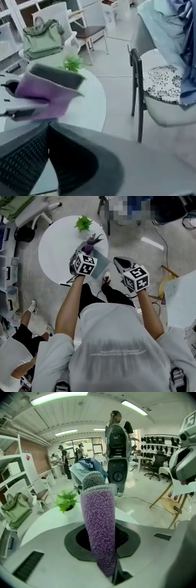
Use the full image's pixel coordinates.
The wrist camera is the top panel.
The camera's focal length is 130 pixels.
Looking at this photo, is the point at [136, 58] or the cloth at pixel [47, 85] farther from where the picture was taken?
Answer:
the point at [136, 58]
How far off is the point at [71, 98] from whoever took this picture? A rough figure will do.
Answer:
26 cm
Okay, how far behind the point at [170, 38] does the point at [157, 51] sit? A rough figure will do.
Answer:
100 cm
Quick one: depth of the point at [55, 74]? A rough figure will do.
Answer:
21 cm
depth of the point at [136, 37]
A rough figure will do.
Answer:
63 cm
